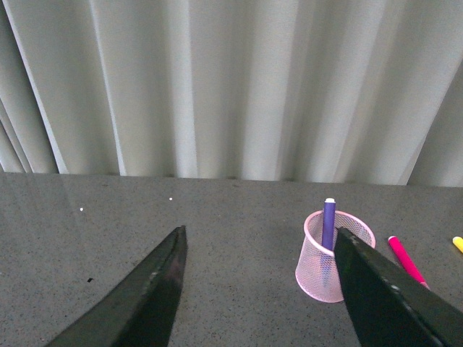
sideways offset of the purple pen from fingertips: 12.5 cm to the right
the purple pen depth (from camera): 39.0 cm
